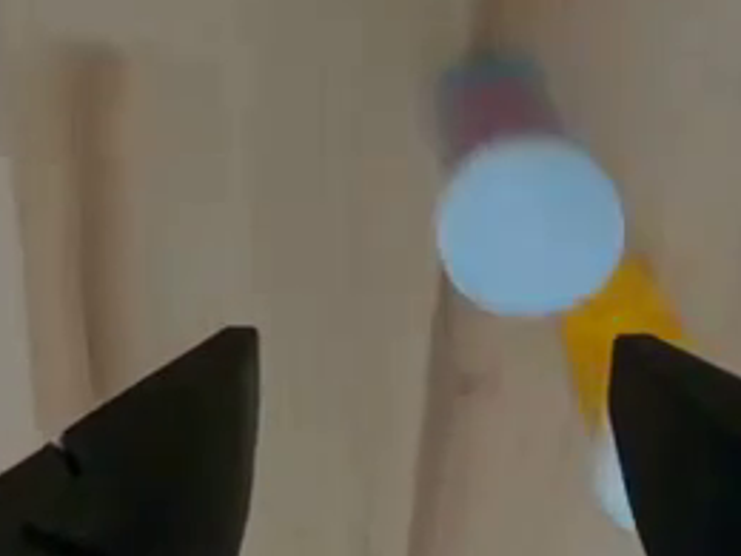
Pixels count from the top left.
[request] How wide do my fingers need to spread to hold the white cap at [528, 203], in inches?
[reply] Roughly 1.0 in
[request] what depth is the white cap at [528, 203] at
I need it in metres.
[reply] Roughly 0.124 m
